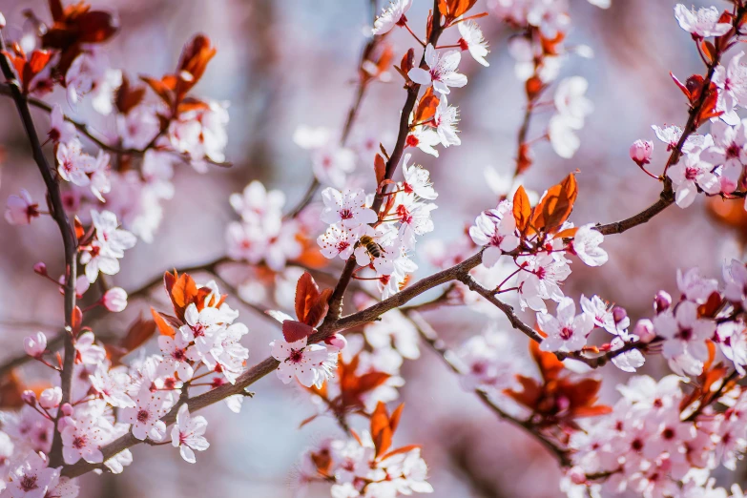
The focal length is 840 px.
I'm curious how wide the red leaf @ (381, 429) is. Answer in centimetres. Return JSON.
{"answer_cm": 0.9}
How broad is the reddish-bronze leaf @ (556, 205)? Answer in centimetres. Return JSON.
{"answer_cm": 1.1}
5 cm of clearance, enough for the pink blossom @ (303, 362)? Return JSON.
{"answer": true}
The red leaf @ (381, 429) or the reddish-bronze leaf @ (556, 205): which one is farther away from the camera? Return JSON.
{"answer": "red leaf"}
